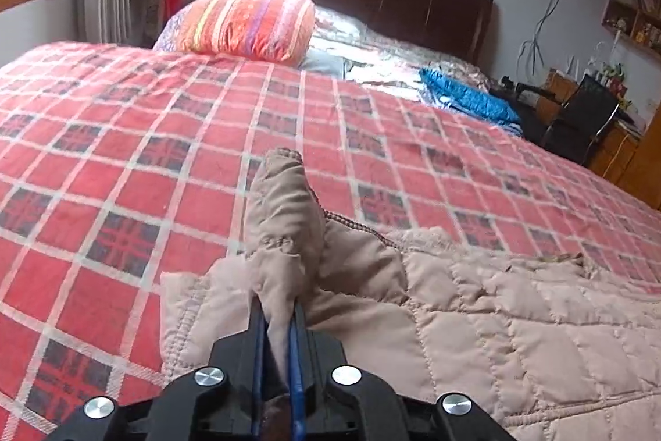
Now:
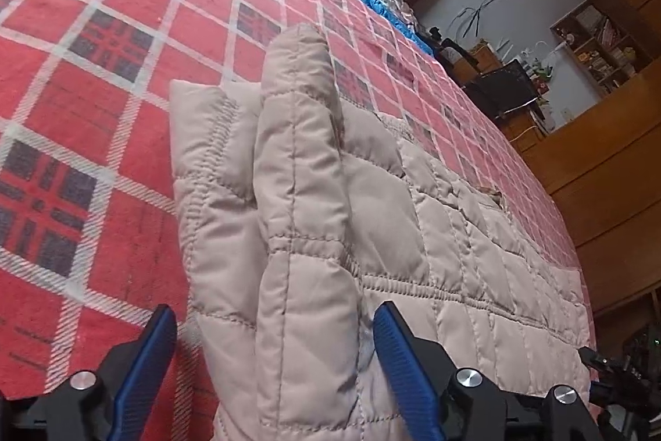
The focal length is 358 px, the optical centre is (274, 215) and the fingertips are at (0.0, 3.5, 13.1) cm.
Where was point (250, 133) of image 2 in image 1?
[218, 310]
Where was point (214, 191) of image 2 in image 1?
[177, 373]
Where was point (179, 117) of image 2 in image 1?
[162, 308]
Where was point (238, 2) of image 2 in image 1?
[248, 159]
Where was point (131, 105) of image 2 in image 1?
[139, 299]
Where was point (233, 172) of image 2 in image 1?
[195, 353]
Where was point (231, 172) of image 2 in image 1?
[192, 354]
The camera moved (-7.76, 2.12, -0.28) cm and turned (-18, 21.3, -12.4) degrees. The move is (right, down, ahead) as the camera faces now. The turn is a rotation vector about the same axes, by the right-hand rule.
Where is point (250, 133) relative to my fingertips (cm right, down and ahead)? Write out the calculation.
Match in image 1: (218, 310)
Lens distortion: small
Without the rotation = (218, 310) rotated by (18, -21.3, 12.4) degrees = (60, 169)
Parallax in x = 60 − 250 = -190 px
Pixels from centre = 60 − 274 = -214 px
Depth = (focal length × move right − pixels from centre × move ahead) ÷ parallax = (358 × (-7.76) − (-214) × (-0.28)) ÷ (-190) = (-2778.08 − 59.92) ÷ (-190) = -2838 ÷ (-190) = 14.9 cm
Right of the camera = (x − centre x) × depth ÷ focal length = (250 − 274) × 14.9 ÷ 358 = -1.0 cm
Down from the camera = (y − centre y) × depth ÷ focal length = (133 − 215) × 14.9 ÷ 358 = -3.4 cm
Offset = (right, down, depth) − fingertips = (-1.0, -3.4, 14.9) − (0.0, 3.5, 13.1) = (-1.0, -6.9, 1.8) cm
Is that point where the fingertips would close? no
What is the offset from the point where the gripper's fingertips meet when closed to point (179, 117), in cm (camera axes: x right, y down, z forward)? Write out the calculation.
Match in image 1: (162, 308)
Lens distortion: small
Without the rotation = (162, 308) rotated by (18, -21.3, 12.4) degrees = (-17, 153)
Parallax in x = -17 − 179 = -196 px
Pixels from centre = -17 − 274 = -291 px
Depth = (focal length × move right − pixels from centre × move ahead) ÷ parallax = (358 × (-7.76) − (-291) × (-0.28)) ÷ (-196) = (-2778.08 − 81.48) ÷ (-196) = -2859.56 ÷ (-196) = 14.6 cm
Right of the camera ≈ -4.1 cm
Down from the camera ≈ -4.2 cm
Offset = (right, down, depth) − fingertips = (-4.1, -4.2, 14.6) − (0.0, 3.5, 13.1) = (-4.1, -7.7, 1.5) cm
Is that point where the fingertips would close? no
